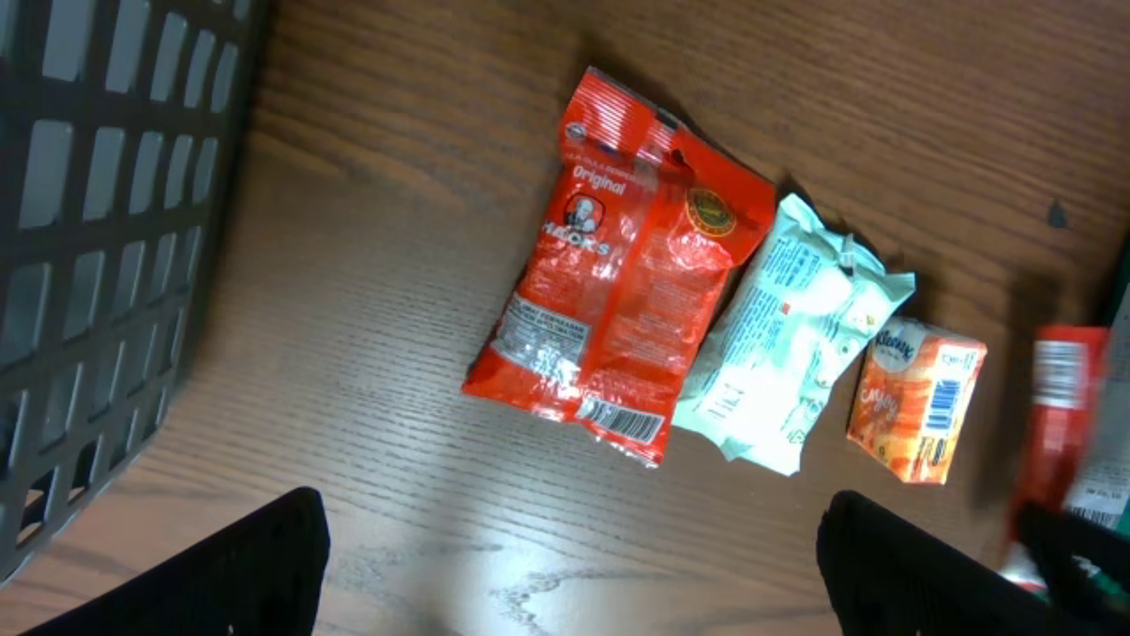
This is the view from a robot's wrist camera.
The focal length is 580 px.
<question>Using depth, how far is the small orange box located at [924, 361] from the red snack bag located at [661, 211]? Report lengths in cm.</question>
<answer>14.5</answer>
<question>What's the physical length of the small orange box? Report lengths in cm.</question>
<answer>7.4</answer>
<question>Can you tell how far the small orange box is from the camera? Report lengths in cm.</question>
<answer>27.1</answer>
